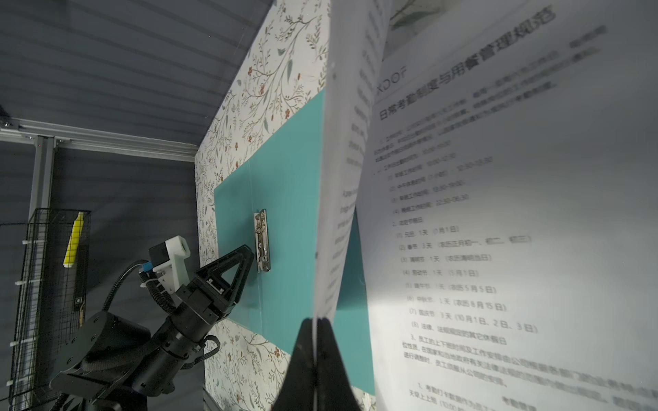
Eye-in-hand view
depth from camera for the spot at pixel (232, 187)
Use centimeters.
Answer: Approx. 52.9 centimeters.
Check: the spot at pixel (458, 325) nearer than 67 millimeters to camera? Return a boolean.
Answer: False
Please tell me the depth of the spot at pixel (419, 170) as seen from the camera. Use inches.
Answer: Approx. 7.4 inches.
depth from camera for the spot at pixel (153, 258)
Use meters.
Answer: Approx. 0.338 meters.
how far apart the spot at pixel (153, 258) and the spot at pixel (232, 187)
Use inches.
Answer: Approx. 8.8 inches.
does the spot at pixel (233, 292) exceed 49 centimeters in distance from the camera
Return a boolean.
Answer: False
